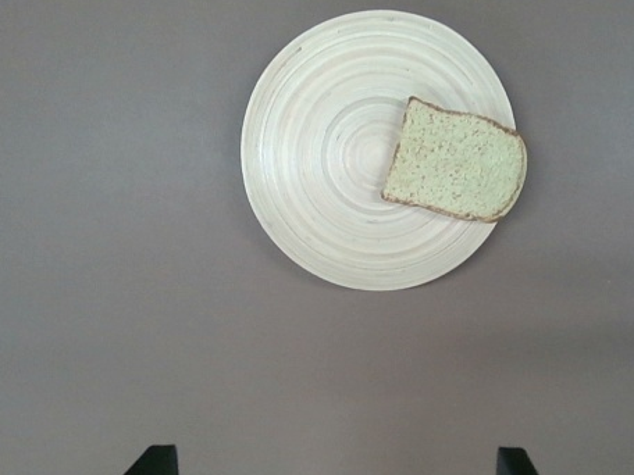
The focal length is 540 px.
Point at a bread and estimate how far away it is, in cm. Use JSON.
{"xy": [458, 161], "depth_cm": 58.4}
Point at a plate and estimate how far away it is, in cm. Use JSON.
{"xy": [326, 110], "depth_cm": 61.0}
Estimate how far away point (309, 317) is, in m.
0.662
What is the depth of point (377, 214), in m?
0.627
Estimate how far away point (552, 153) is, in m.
0.621
